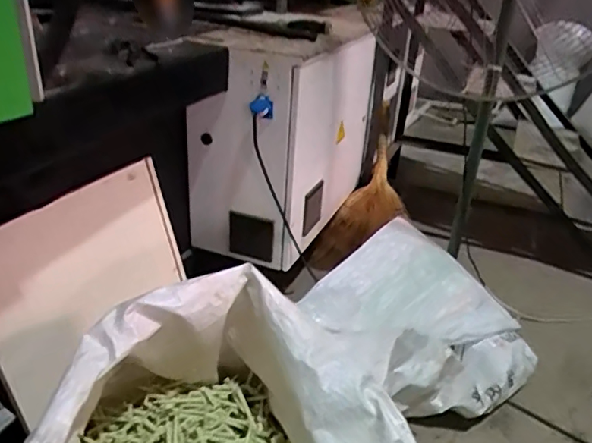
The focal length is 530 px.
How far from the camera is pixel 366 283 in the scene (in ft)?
5.329

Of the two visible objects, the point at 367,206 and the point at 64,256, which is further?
the point at 367,206

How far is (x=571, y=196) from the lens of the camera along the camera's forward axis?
214.9 centimetres

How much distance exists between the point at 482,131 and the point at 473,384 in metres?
0.694

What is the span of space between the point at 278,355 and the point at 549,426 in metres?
0.830

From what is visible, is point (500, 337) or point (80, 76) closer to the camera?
point (80, 76)

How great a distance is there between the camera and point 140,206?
1312 millimetres

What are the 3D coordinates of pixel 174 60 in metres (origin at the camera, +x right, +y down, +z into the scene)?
(-0.265, -0.351, 1.145)

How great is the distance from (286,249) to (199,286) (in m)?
0.685

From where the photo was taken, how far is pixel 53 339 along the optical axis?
41.74 inches

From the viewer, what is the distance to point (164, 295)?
0.879 meters

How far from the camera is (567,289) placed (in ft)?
6.115

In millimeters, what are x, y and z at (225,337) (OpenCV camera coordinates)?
(-139, 229, 1038)

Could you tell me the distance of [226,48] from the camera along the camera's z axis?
4.398 feet

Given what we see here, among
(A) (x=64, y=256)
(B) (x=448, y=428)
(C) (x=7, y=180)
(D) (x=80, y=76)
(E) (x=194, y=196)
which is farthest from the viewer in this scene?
(E) (x=194, y=196)

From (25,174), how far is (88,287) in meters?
0.401

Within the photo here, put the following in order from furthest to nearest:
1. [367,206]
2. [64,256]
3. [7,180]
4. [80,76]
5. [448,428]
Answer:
[367,206]
[448,428]
[64,256]
[80,76]
[7,180]

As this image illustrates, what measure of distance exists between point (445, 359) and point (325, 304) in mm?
452

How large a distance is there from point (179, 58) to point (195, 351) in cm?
62.8

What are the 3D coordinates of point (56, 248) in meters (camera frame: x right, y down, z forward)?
(-0.483, 0.054, 1.060)

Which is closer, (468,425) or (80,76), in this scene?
(80,76)

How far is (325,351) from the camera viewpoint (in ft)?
2.944

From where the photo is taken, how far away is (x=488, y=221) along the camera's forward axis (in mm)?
2135
